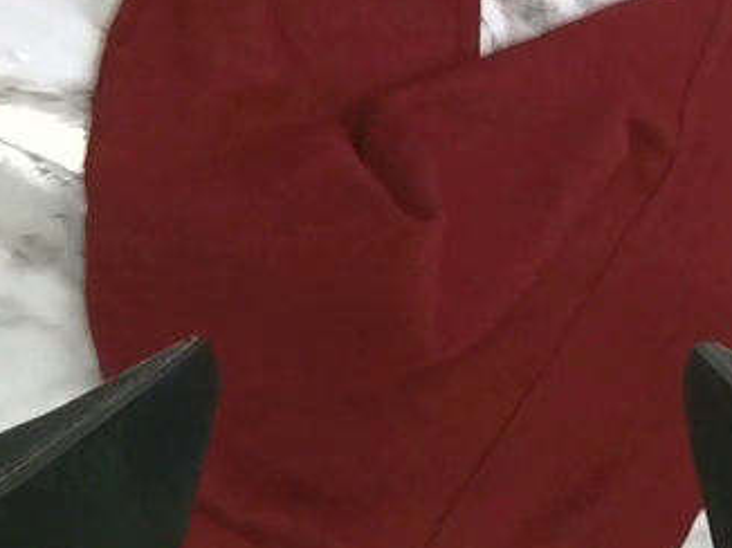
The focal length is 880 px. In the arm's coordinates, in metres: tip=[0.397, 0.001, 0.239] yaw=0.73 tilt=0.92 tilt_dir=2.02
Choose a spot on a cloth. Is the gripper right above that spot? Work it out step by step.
Cloth: at (450, 261)
Going straight down, the gripper lands at: (280, 296)
Error right in the image ≈ 0.072 m
Error up in the image ≈ 0.013 m
Image right, in the arm's axes = (cos(yaw), sin(yaw)) = (cos(0.73), sin(0.73)) = (0.745, 0.667)
Image up, in the arm's axes = (-sin(yaw), cos(yaw)) = (-0.667, 0.745)
Move = error right × image right + error up × image up = 0.072 × (0.745, 0.667) + 0.013 × (-0.667, 0.745) = (0.045, 0.058) m
New position = tip + move = (0.397, 0.001) + (0.045, 0.058) = (0.442, 0.059) m
Distance to move = √(0.045² + 0.058²) = 0.073 m
Lined up (within 0.02 m)? 0.073 ≥ 0.02, so no
